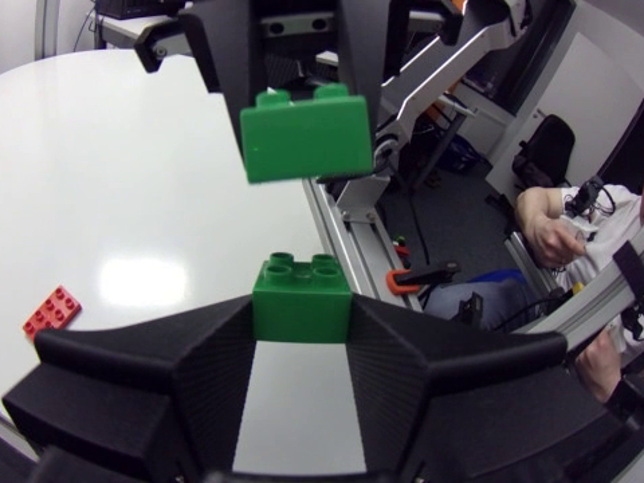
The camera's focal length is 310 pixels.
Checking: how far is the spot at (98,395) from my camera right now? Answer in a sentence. Its depth is about 0.033 meters.
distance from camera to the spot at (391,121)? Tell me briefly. Close to 0.319 meters.
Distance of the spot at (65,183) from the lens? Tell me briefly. Depth: 0.282 meters.
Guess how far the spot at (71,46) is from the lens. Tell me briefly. Somewhere near 0.724 meters.
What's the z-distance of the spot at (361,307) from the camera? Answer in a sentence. The depth is 0.083 meters.
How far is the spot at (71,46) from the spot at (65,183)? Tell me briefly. About 1.080 meters.
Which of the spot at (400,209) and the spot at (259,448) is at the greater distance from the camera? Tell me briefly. Probably the spot at (400,209).
